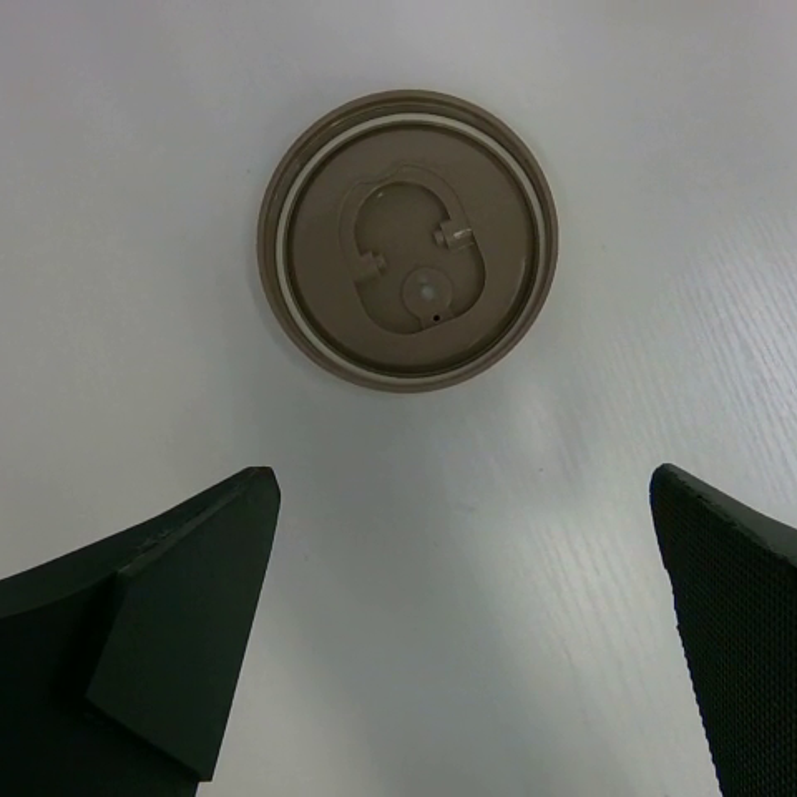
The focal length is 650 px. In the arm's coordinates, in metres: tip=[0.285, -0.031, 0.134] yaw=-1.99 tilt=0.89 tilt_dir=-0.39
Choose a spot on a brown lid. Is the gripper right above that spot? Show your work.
Brown lid: pixel (405, 244)
Going straight down, the gripper lands at: (473, 452)
Error right in the picture: about -0.026 m
Error up in the picture: about 0.081 m
Picture right, in the arm's axes = (cos(yaw), sin(yaw)) = (cos(-1.99), sin(-1.99)) = (-0.407, -0.913)
Picture up, in the arm's axes = (-sin(yaw), cos(yaw)) = (0.913, -0.407)
Move = error right * picture right + error up * picture up = -0.026 * (-0.407, -0.913) + 0.081 * (0.913, -0.407) = (0.085, -0.009) m
Target = tip + move = (0.285, -0.031) + (0.085, -0.009) = (0.370, -0.040) m
Distance to move = sqrt(0.085^2 + (-0.009)^2) = 0.085 m
Lined up (within 0.02 m)? 0.085 >= 0.02, so no
